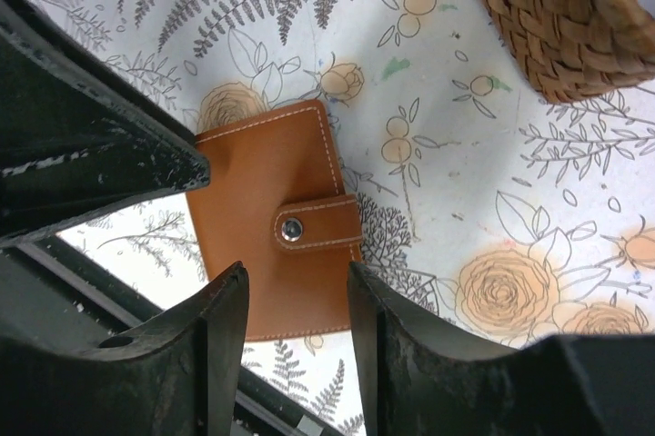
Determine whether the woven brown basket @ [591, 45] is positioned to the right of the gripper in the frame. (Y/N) Y
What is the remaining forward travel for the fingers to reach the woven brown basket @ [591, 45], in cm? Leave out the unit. 1.5
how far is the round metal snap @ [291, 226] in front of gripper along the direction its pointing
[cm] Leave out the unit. 2.7
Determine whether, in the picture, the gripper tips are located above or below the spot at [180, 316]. above
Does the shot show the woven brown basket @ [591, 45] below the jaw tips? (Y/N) N
